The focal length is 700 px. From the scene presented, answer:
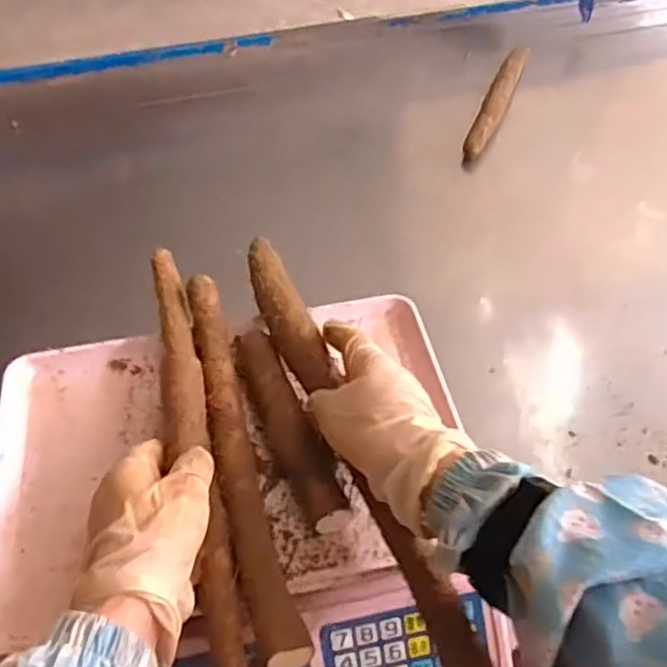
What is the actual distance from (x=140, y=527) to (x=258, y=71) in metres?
0.869

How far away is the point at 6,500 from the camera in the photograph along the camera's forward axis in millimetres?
483

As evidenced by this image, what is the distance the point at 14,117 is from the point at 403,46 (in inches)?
24.29

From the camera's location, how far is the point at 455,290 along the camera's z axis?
77.4 cm

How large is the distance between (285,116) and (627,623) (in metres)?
0.962

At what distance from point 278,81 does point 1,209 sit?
0.452 meters

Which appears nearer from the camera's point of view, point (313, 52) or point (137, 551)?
point (137, 551)

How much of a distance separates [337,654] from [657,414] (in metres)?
0.395

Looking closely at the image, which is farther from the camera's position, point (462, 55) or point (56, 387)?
point (462, 55)

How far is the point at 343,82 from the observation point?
3.734 feet

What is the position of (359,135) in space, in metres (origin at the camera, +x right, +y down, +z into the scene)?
(0.044, -0.339, 1.191)

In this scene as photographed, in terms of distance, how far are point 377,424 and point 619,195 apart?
2.070ft

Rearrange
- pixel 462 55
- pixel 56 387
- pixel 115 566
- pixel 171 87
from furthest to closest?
pixel 462 55 > pixel 171 87 > pixel 56 387 > pixel 115 566

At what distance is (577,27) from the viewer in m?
1.171

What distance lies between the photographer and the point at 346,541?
0.465m

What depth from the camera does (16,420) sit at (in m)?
0.530

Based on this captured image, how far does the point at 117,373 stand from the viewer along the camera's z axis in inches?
22.34

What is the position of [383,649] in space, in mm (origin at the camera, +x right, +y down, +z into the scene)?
(34, 215, 474)

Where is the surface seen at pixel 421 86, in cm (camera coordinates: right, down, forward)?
(14.9, -41.8, 118.1)

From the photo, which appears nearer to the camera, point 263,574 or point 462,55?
point 263,574

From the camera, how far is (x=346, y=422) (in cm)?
40.9

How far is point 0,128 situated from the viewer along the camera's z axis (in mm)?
1051

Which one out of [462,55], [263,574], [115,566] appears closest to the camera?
[115,566]
